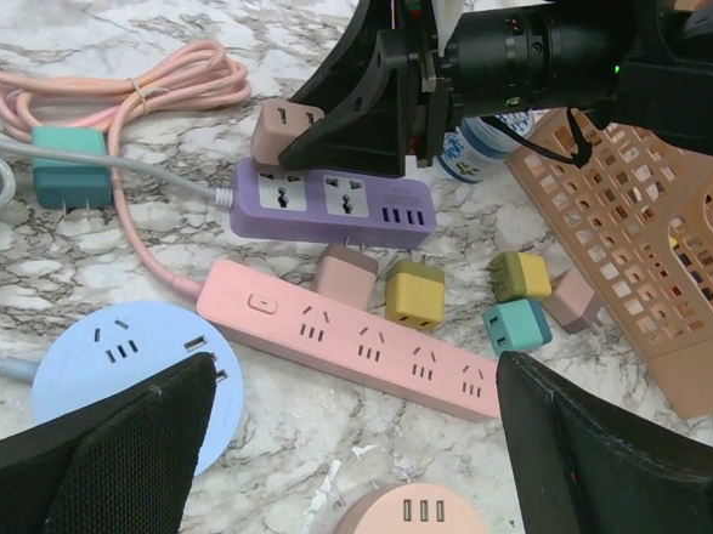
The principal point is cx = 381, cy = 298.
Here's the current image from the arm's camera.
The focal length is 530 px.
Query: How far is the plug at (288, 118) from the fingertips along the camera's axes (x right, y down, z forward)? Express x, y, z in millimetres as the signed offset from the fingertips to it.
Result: (-50, -129, 175)
